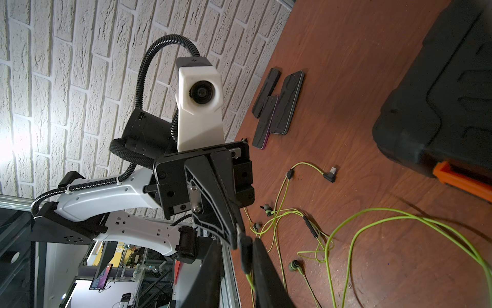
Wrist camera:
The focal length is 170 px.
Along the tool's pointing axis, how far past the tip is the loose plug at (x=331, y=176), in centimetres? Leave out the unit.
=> 16.0
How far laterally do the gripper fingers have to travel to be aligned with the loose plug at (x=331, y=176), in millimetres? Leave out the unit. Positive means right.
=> +143
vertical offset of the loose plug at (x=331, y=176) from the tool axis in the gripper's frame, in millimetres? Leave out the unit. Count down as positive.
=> +63
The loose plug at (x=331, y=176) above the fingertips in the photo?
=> yes
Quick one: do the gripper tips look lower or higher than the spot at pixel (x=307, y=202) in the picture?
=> lower
